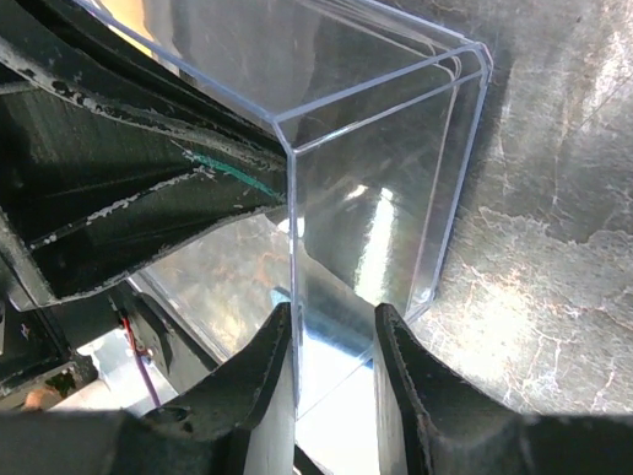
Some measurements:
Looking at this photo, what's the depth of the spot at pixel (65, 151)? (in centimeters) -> Around 13.2 centimeters
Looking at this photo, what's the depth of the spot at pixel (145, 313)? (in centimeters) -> Around 48.7 centimeters
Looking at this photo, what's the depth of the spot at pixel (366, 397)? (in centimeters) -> Around 24.5 centimeters
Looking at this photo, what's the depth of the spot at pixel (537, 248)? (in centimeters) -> Around 13.5 centimeters
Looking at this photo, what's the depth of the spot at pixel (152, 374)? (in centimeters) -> Around 59.2 centimeters
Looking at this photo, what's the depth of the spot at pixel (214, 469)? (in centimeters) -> Around 4.8 centimeters
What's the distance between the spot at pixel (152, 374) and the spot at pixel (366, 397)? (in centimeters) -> Around 41.0 centimeters
